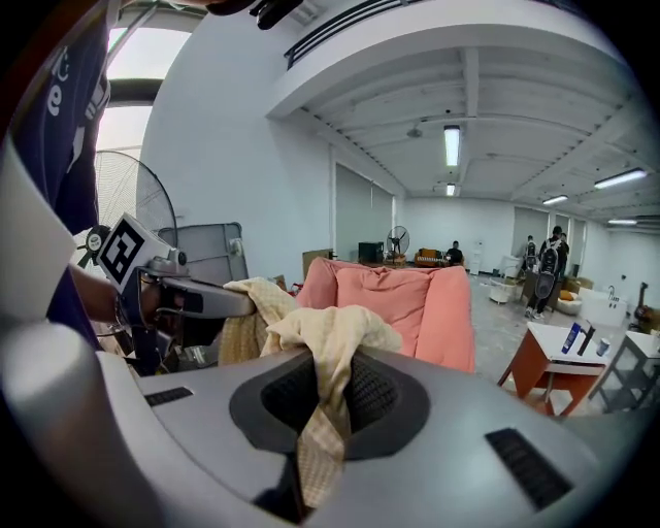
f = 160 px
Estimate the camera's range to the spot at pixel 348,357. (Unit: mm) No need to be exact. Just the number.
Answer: 84
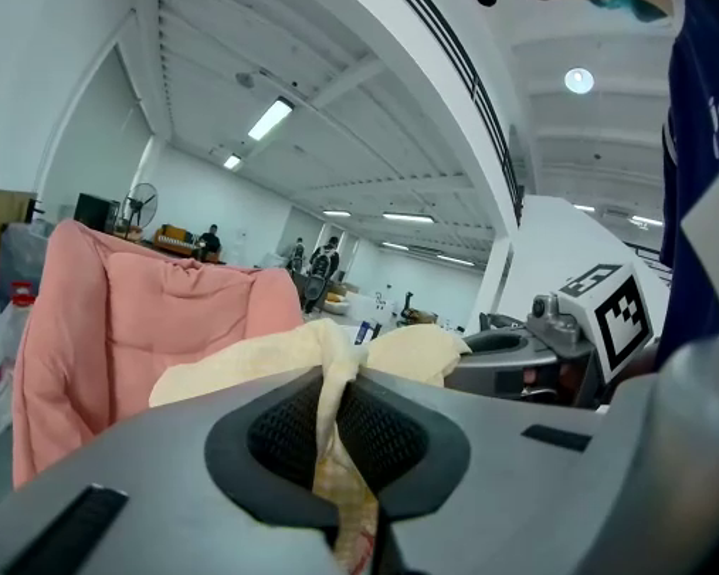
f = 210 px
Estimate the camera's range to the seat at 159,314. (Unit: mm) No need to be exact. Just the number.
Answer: 349
